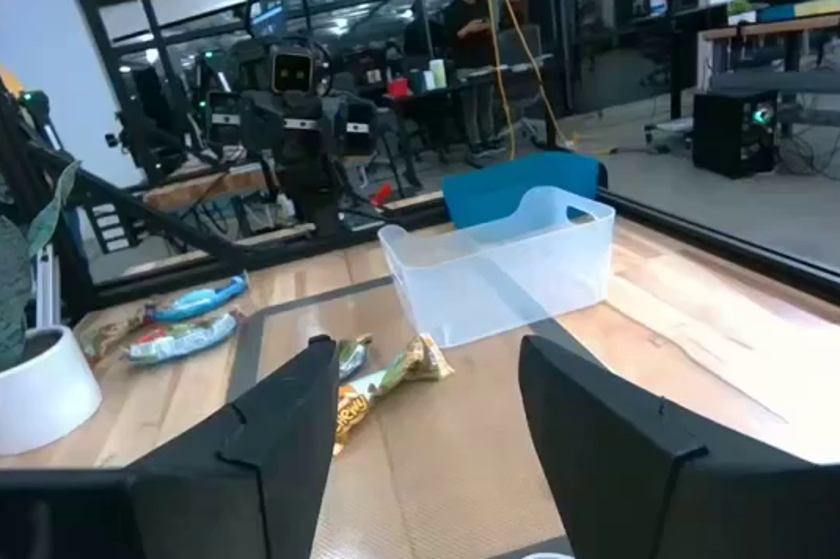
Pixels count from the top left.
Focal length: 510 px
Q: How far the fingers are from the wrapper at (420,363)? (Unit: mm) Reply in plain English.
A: Measured from the fingertips, the wrapper at (420,363) is 298 mm away.
